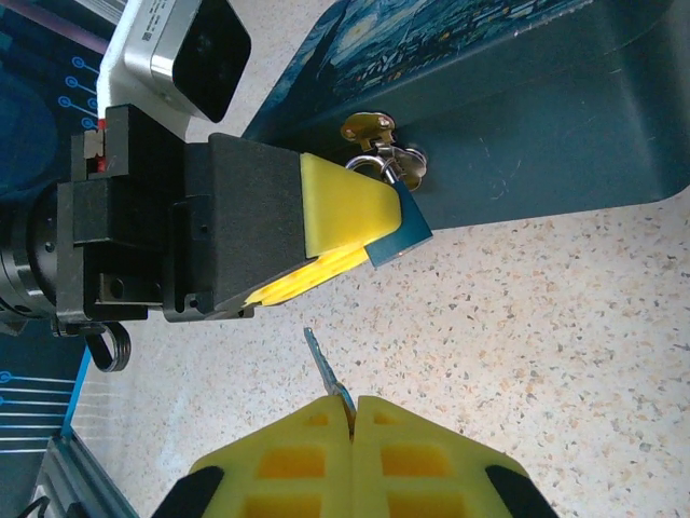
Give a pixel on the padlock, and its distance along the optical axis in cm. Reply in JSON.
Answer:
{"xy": [401, 229], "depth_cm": 15.2}

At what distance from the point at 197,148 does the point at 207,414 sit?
0.282 m

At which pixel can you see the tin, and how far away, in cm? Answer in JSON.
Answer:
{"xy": [539, 130], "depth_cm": 13.2}

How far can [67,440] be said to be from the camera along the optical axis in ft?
2.071

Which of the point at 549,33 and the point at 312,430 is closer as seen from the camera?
the point at 312,430

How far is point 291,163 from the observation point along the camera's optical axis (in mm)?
139

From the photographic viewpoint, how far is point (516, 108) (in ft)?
0.422

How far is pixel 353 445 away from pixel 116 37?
0.163 meters

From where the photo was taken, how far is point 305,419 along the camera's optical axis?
8.0 centimetres

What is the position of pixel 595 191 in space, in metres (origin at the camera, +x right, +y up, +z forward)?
(0.087, 0.025, 0.146)

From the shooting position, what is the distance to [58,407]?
2.258ft

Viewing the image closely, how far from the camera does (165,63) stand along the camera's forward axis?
14.8 centimetres

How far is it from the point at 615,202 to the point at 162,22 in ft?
0.564

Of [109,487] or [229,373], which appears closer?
[229,373]

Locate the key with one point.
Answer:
[322, 367]

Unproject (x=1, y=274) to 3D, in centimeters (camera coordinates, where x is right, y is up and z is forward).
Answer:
(-12.6, -0.4, 15.2)

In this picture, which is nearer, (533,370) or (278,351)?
(533,370)

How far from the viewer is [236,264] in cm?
13.8

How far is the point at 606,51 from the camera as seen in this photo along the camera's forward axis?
0.344 ft

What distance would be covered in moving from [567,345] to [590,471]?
0.157 ft
